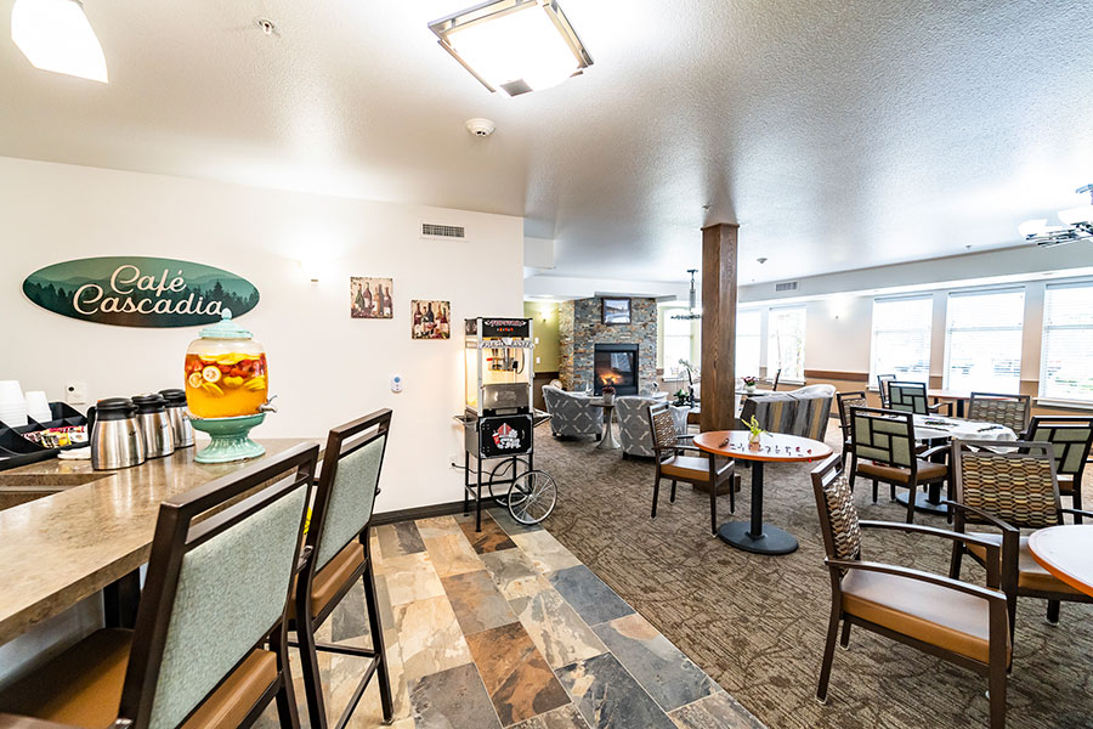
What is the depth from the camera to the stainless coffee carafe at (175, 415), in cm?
178.6
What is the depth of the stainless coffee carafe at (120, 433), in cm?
151.2
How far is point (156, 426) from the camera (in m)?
1.630
